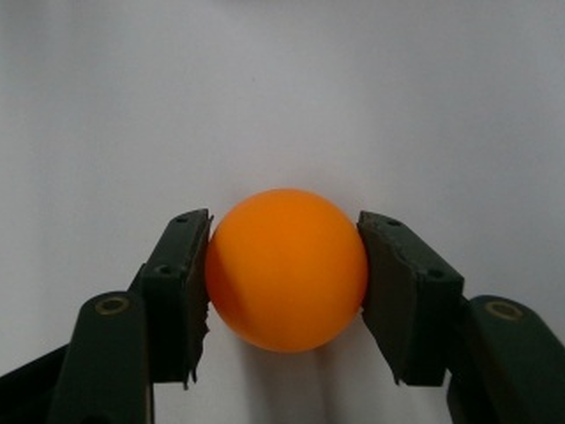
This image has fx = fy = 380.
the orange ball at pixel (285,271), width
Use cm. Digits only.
3.2
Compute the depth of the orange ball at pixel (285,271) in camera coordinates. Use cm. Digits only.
6.7
